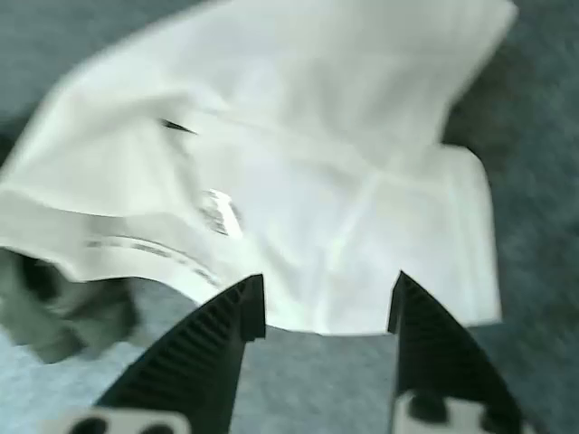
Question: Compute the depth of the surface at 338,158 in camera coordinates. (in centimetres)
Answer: From the viewpoint of this photo, the surface at 338,158 is 25.6 cm away.

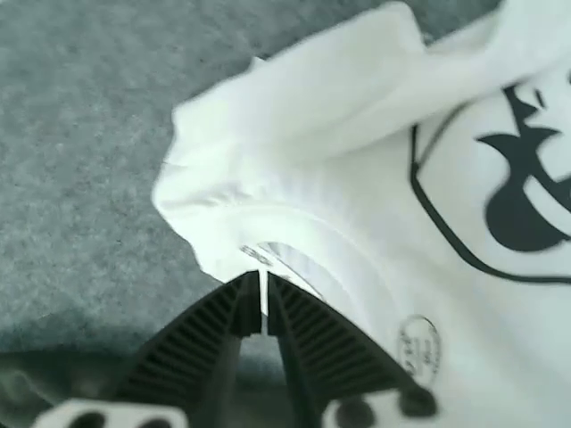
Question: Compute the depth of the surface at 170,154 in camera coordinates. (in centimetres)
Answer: From the viewpoint of this photo, the surface at 170,154 is 22.1 cm away.

